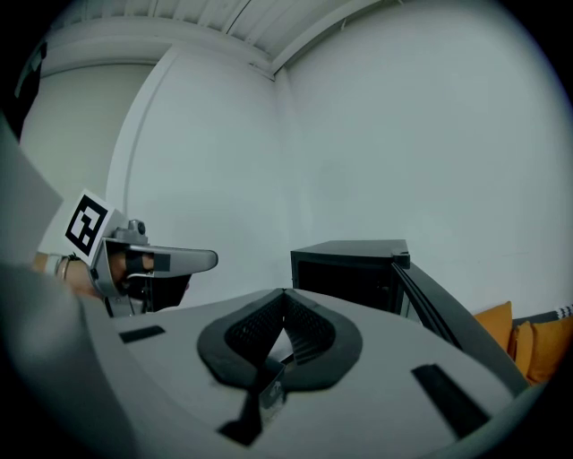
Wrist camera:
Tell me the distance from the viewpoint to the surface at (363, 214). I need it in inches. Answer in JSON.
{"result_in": 24.8}
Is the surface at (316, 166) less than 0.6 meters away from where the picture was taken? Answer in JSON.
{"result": false}
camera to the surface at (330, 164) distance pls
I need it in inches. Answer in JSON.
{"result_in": 28.9}
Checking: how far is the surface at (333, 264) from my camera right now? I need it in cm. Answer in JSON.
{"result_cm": 43.4}
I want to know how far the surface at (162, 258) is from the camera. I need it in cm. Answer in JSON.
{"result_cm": 10.6}
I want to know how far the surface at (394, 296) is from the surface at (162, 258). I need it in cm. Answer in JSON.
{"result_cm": 39.9}
